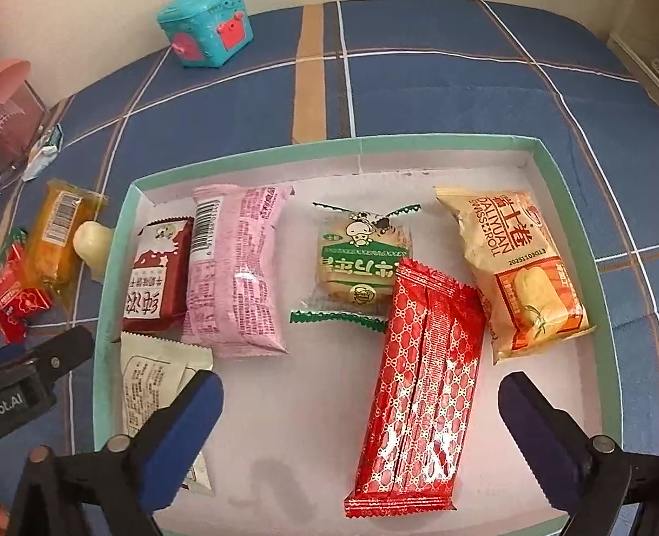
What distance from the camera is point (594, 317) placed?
14.0cm

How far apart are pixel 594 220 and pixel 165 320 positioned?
28.9cm

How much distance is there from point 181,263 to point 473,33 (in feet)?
1.21

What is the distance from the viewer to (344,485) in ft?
0.48

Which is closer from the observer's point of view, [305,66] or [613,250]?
[613,250]

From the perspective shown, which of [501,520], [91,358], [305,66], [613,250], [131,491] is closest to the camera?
[131,491]

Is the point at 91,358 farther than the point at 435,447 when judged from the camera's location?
Yes

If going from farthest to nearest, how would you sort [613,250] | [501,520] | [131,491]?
[613,250] → [501,520] → [131,491]

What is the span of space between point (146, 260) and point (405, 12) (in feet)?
1.26

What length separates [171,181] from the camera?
8.37 inches

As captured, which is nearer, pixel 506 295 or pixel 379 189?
pixel 506 295

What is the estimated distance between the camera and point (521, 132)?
0.22 metres

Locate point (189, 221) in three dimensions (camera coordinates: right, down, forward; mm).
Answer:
(-88, -29, 195)

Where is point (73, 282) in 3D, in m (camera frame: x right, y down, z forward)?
(-0.222, 0.011, 0.225)

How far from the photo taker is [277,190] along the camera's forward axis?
0.19 m

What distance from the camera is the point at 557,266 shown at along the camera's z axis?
0.458 ft

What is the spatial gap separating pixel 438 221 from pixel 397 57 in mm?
184

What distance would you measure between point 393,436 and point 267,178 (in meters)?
0.17

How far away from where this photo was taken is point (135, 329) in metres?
0.17

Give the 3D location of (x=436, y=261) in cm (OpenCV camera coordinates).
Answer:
(6.2, -0.4, 18.5)

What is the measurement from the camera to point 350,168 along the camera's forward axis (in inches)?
8.34

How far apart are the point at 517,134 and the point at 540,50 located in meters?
0.18

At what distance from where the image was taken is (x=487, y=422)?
0.480ft
